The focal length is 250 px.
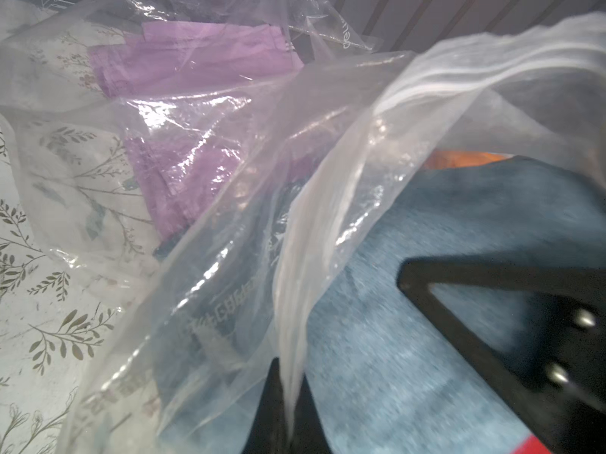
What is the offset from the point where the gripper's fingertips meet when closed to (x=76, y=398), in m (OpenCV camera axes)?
(-0.176, 0.080, 0.096)

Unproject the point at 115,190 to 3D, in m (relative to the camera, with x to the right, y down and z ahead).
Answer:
(-0.199, -0.037, 0.254)

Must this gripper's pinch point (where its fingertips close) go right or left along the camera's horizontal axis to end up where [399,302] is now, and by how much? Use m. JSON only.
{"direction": "right", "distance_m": 0.052}

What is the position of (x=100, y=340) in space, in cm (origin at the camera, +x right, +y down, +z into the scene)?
(-17.7, 9.3, 20.8)

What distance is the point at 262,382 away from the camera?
13.9 cm

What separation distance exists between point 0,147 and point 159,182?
14.9 centimetres

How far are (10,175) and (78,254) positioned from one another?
9.8 cm

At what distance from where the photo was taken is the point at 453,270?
0.117 m

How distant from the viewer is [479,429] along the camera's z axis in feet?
0.372

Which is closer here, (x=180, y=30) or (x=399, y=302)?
(x=399, y=302)

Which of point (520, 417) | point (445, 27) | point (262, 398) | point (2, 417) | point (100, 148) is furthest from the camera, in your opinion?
point (445, 27)

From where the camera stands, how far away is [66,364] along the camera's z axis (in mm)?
195

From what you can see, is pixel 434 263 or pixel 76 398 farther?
pixel 76 398

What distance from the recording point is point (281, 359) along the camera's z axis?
8.7 centimetres

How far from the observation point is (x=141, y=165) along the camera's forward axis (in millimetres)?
265

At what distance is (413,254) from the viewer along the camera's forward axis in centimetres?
12.6

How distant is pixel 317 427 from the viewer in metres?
0.064

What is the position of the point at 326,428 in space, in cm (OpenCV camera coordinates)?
(1.0, 8.5, 11.6)

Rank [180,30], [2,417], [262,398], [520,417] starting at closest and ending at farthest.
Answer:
1. [262,398]
2. [520,417]
3. [2,417]
4. [180,30]

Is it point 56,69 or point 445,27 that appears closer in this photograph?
point 56,69

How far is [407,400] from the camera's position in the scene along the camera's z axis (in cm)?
11.7

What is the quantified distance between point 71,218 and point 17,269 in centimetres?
5.7

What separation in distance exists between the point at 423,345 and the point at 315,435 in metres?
0.076

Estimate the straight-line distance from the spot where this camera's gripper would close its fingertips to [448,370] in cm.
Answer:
7.4

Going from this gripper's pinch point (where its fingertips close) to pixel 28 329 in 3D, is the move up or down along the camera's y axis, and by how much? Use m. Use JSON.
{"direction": "down", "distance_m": 0.029}

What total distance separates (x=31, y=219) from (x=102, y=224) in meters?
0.056
